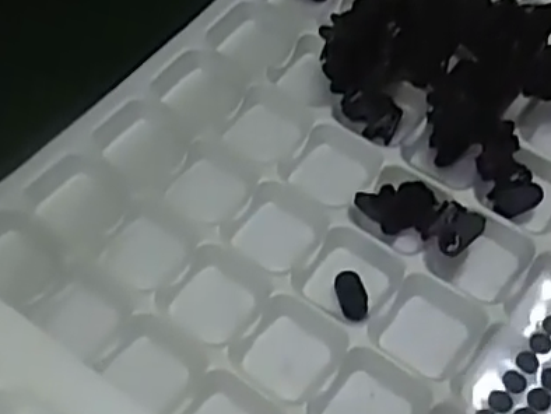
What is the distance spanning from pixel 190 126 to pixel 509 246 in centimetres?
16.9

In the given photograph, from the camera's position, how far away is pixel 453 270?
1.296ft

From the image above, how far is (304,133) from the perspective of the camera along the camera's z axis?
44.8 centimetres

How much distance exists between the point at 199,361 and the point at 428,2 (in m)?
0.20

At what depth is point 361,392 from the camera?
0.37 meters

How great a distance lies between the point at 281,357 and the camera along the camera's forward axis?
0.38 meters

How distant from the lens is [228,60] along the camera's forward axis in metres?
0.46

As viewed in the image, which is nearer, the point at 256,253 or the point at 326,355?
the point at 326,355

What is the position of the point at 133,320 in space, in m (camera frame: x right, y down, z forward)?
(-0.062, 0.050, 0.379)

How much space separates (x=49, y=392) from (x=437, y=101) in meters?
0.26

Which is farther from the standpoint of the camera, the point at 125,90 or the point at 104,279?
the point at 125,90

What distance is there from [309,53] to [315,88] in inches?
0.90

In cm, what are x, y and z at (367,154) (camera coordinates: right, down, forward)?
(4.6, -2.6, 43.1)

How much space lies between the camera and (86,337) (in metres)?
0.38

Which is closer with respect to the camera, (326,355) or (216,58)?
(326,355)

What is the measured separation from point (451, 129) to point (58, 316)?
0.20m

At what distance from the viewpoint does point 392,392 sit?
1.200 ft

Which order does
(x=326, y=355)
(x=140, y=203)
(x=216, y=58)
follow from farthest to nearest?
(x=216, y=58)
(x=140, y=203)
(x=326, y=355)

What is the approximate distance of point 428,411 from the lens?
1.157ft

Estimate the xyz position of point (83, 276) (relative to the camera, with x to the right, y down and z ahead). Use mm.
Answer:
(-87, 31, 395)

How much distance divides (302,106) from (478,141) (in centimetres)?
9.3

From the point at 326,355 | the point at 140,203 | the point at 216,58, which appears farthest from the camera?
the point at 216,58

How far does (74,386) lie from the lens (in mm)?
229
